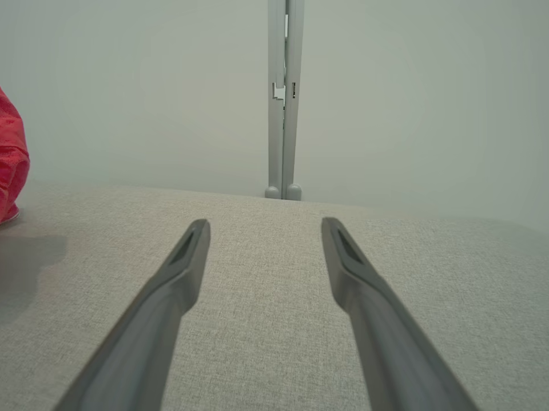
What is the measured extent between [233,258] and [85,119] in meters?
0.680

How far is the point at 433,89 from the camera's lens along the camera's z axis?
59.7 centimetres

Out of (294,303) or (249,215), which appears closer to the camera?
(294,303)

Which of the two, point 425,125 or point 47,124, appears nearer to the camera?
point 425,125

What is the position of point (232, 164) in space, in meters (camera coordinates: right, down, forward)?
(-0.106, -0.107, 0.725)

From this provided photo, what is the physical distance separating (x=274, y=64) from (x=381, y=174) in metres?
0.360

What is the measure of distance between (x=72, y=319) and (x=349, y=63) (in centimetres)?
63.2

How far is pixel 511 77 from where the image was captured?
0.569 m

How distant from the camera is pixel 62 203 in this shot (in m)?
0.400

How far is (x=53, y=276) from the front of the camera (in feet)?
0.872

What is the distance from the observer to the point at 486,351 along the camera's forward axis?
0.219 meters

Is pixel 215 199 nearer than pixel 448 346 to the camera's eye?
No

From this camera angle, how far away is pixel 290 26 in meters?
0.574

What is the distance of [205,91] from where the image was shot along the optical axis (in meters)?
0.645

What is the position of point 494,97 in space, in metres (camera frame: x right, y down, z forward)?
(0.451, -0.221, 0.590)

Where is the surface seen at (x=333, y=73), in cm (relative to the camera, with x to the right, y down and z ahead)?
(12.8, -28.3, 60.8)

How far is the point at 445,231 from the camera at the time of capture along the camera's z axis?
14.51 inches

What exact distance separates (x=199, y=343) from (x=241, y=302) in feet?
0.161

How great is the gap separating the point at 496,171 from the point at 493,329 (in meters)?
0.564

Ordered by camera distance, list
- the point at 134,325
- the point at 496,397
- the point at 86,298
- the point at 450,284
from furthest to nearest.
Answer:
the point at 450,284 > the point at 86,298 > the point at 496,397 > the point at 134,325

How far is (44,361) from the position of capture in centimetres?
19.3

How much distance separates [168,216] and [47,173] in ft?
2.335

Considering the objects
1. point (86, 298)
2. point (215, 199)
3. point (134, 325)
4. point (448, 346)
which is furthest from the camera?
point (215, 199)
